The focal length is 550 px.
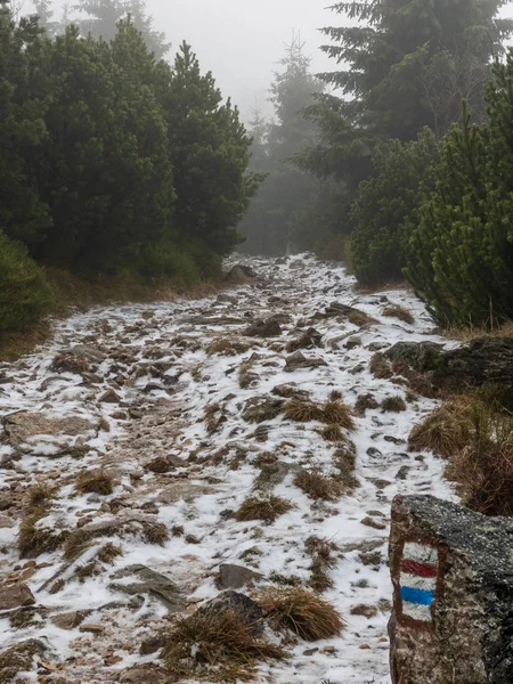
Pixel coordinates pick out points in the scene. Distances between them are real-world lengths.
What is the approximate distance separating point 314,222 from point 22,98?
655 inches

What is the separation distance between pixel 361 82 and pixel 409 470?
22.6m

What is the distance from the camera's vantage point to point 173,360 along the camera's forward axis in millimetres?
8773

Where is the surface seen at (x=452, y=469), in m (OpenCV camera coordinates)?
(1.66, 1.08, 4.66)

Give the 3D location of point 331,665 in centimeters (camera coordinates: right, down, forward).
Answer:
(36, 155, 264)

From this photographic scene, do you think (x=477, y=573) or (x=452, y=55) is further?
(x=452, y=55)

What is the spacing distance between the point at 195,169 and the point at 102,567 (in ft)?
46.2

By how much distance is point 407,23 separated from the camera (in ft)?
71.7

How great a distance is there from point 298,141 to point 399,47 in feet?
48.9

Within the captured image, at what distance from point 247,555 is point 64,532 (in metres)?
1.40

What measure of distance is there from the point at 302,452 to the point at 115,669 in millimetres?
2895

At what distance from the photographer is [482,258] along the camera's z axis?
23.8 feet

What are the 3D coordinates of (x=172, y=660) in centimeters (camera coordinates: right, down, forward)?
(-40, 151, 261)

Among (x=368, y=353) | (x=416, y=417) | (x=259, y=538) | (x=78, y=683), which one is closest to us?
(x=78, y=683)

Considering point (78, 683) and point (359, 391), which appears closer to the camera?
point (78, 683)

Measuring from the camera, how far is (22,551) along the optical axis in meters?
3.93

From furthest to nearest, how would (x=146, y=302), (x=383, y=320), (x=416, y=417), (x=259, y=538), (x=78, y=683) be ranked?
1. (x=146, y=302)
2. (x=383, y=320)
3. (x=416, y=417)
4. (x=259, y=538)
5. (x=78, y=683)

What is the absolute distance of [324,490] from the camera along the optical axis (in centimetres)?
456

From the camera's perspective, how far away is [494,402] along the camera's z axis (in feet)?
18.3

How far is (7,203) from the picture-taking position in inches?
414

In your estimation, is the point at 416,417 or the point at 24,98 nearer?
the point at 416,417

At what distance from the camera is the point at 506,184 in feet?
25.4

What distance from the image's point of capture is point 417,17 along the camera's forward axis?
21.3 metres
